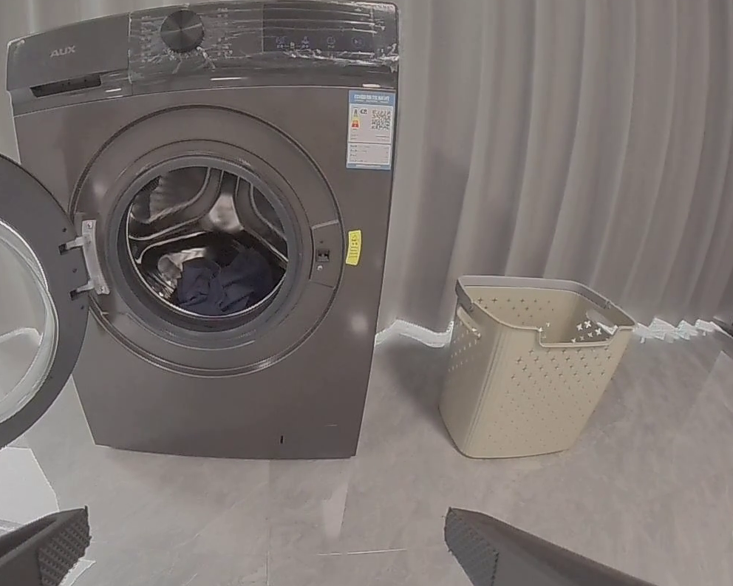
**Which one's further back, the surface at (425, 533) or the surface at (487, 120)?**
The surface at (487, 120).

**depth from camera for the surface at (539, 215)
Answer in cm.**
Roughly 130.5 centimetres.

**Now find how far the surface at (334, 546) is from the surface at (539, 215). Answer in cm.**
Roughly 117.9 centimetres.

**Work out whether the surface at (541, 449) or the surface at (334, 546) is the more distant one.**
The surface at (541, 449).

